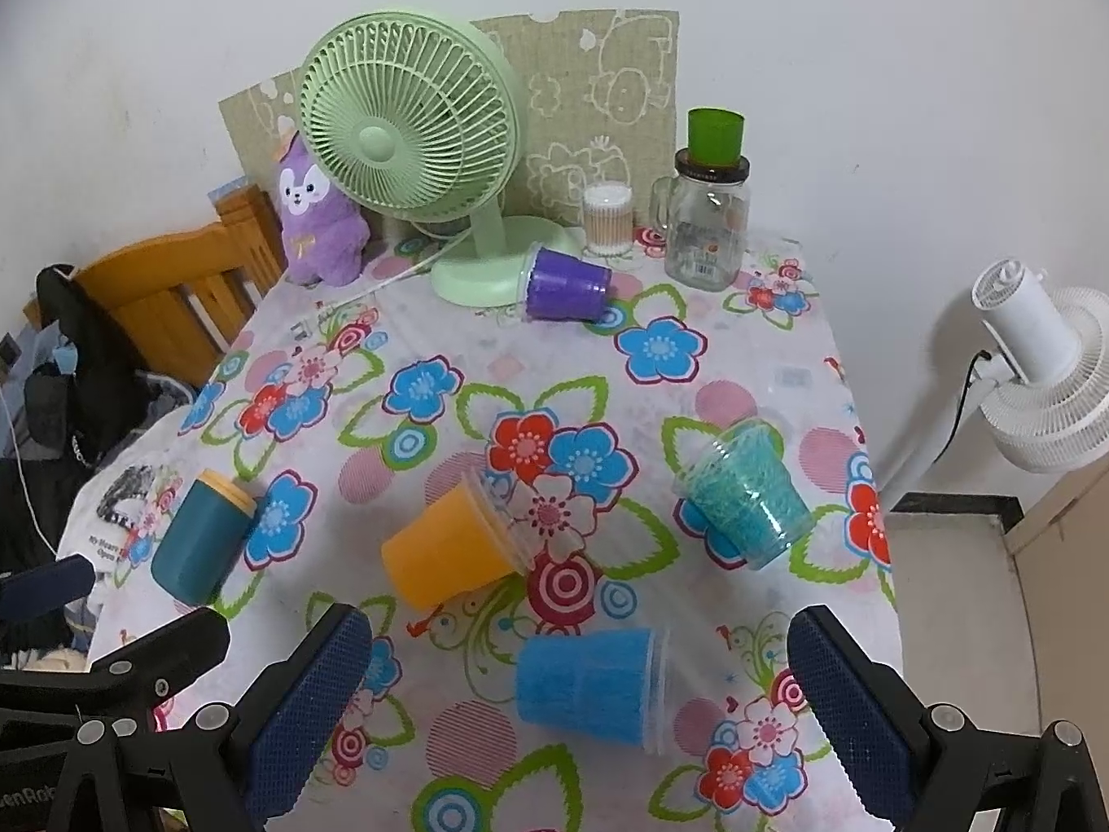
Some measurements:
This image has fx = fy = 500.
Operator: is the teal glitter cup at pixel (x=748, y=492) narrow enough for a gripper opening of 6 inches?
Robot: yep
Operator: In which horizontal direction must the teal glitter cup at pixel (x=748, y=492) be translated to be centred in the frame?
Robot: left
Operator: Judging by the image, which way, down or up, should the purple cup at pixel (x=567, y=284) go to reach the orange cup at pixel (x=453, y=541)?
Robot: down
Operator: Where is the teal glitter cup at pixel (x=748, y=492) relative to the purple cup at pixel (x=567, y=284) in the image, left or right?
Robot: right
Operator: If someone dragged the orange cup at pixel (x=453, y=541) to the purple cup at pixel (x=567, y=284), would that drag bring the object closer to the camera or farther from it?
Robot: farther
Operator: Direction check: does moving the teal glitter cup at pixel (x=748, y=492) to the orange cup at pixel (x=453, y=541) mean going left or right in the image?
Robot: left
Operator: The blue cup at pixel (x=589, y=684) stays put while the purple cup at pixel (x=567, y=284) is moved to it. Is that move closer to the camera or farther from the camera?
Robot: closer
